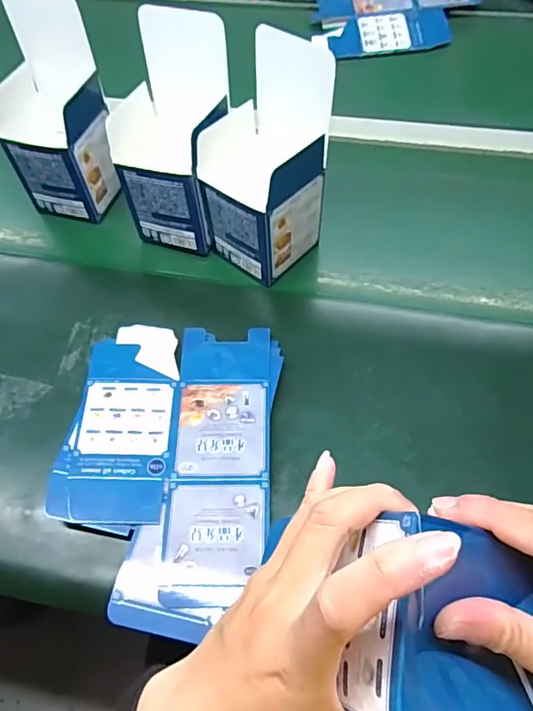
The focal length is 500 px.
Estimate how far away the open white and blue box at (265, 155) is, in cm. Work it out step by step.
Edges: (278, 29), (252, 278)
True size ~ 23.0 cm
Size in pixels = sqrt((278 - 252)**2 + (278 - 29)**2) = 250 px
Depth = focal length * true size / size in pixels = 500 * 23.0 / 250 = 46.0 cm
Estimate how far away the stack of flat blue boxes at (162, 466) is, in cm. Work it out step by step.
Edges: (162, 327), (162, 637)
True size ~ 25.4 cm
Size in pixels = 637 - 327 = 310 px
Depth = focal length * true size / size in pixels = 500 * 25.4 / 310 = 41.0 cm
